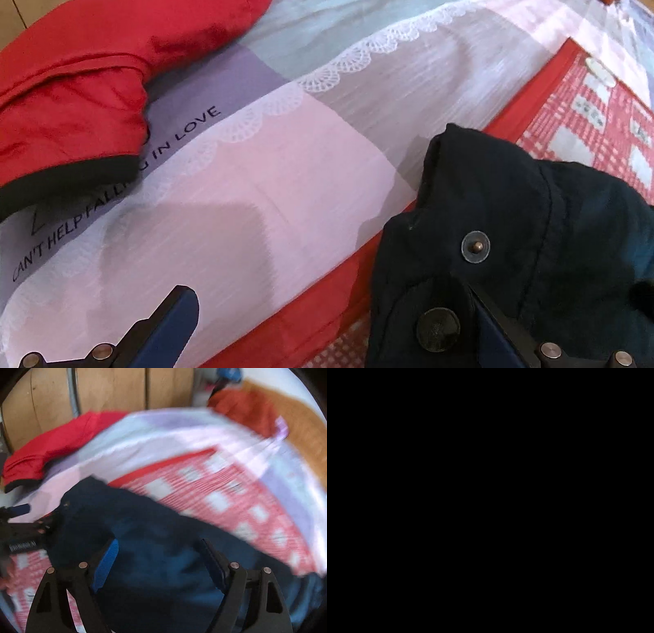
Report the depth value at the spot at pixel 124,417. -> 48.5 cm
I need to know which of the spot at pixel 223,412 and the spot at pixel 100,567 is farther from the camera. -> the spot at pixel 223,412
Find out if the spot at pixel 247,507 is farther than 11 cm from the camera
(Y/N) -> Y
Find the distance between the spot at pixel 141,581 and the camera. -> 9.9 cm
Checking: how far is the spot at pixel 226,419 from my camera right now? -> 62.2 cm
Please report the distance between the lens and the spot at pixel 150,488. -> 22.1 cm
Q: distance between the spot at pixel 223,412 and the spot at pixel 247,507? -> 89.7 cm
